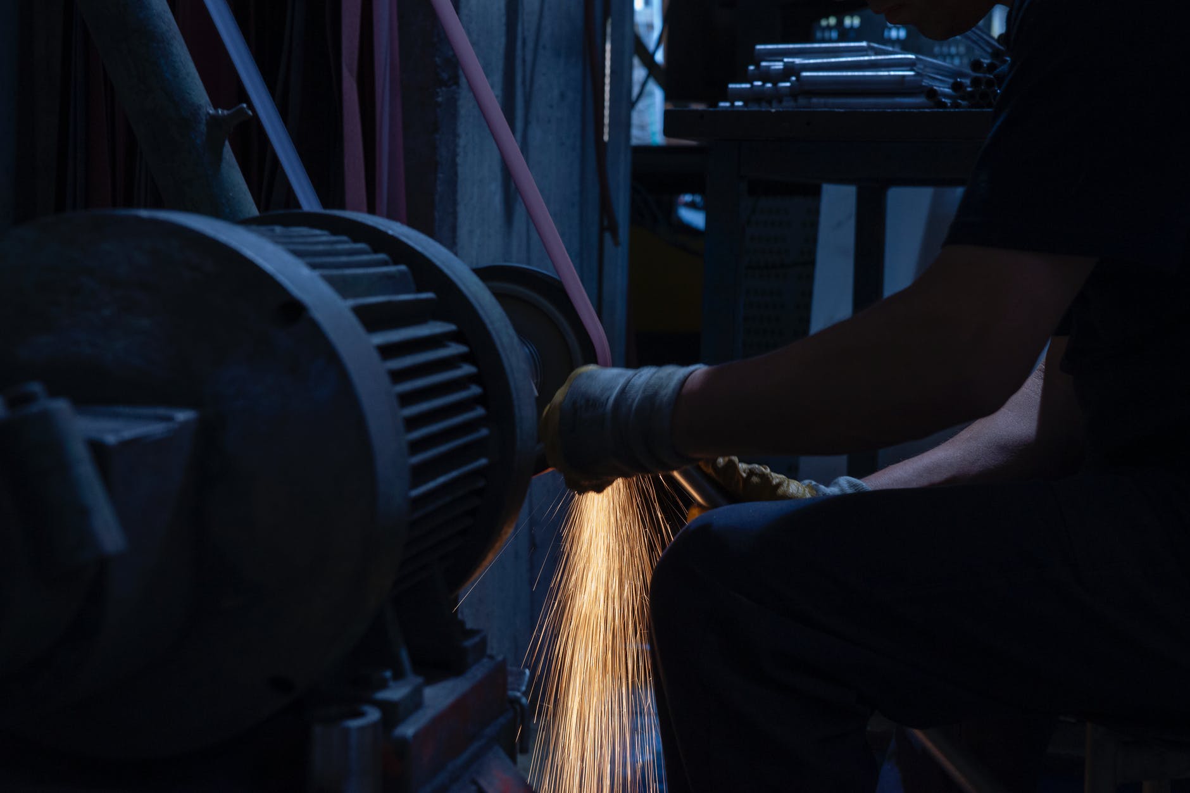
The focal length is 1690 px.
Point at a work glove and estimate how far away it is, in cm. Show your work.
Position in the image: (766, 483)
Endpoints: (700, 467), (869, 488)
Size in pixels = √((869 - 700)² + (488 - 467)²) = 170 px
True size ≈ 19.3 cm
Distance = focal length × true size / size in pixels = 1690 × 19.3 / 170 = 191.9 cm
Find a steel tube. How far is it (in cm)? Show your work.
Position in the image: (819, 50)
Endpoints: (752, 52), (900, 50)
Size in pixels = √((900 - 752)² + (52 - 50)²) = 148 px
True size ≈ 23.7 cm
Distance = focal length × true size / size in pixels = 1690 × 23.7 / 148 = 270.6 cm
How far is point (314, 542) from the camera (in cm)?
133.7
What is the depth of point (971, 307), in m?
1.566
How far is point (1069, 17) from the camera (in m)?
1.556
